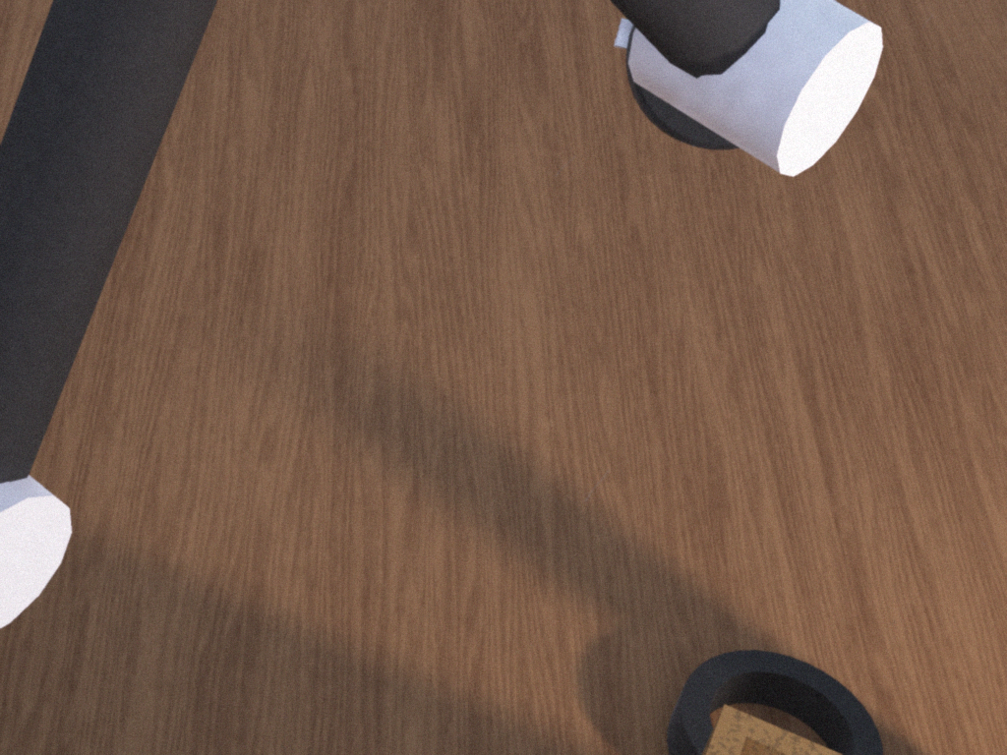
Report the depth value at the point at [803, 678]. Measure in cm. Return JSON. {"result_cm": 112.7}
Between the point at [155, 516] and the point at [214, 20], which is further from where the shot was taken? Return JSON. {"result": "point at [214, 20]"}
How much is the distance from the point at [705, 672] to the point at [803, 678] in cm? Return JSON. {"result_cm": 5.4}
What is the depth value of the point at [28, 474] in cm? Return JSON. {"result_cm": 81.5}
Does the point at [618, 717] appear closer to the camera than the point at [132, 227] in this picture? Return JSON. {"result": true}
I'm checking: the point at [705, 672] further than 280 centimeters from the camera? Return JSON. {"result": false}
